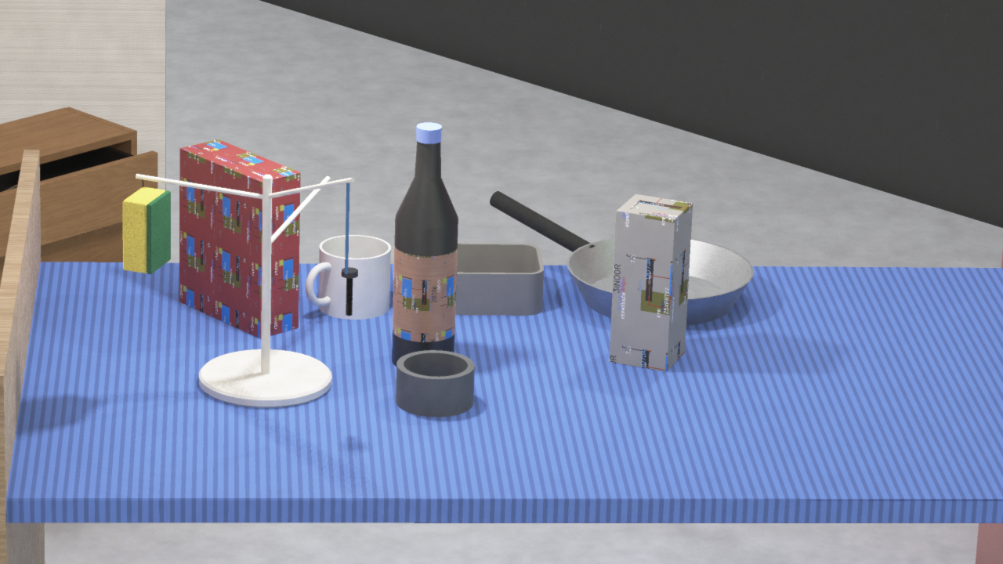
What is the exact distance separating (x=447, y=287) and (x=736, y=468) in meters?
0.448

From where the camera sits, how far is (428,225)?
4.217 m

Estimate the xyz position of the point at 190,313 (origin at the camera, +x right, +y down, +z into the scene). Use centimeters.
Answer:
(-39.1, 4.0, 444.3)

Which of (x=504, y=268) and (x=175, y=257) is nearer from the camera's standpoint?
(x=504, y=268)

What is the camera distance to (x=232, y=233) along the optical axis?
4364 millimetres

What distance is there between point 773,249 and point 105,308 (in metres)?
2.468

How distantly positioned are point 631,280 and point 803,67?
9.480 ft

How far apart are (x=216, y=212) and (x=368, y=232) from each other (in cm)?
233.7

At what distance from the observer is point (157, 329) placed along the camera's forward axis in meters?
4.388

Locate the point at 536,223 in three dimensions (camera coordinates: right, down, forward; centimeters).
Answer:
(4.6, -7.7, 464.5)

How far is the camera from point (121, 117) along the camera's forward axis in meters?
6.350

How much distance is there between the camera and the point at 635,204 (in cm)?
428.7

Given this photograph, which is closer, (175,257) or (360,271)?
(360,271)

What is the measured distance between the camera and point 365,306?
4439mm

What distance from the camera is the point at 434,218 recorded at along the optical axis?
4.219 m

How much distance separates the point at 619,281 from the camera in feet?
14.089

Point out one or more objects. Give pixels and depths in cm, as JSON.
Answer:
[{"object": "sponge", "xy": [146, 230], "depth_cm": 407.5}, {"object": "bolt", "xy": [349, 276], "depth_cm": 405.8}]

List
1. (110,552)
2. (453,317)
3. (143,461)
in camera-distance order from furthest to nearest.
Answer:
1. (110,552)
2. (453,317)
3. (143,461)
